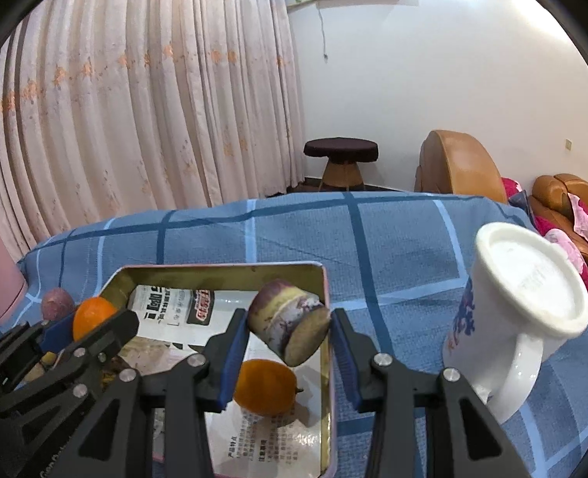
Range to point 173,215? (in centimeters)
The depth is 25.7 cm.
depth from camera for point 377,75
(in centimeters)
It's roughly 172.3 cm from the lens.
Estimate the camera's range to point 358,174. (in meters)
Looks like 1.948 m.
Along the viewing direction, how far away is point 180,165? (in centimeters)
About 119.3 cm.
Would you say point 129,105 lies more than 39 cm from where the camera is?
Yes
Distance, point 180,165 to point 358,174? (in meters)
It comes to 1.415 m.
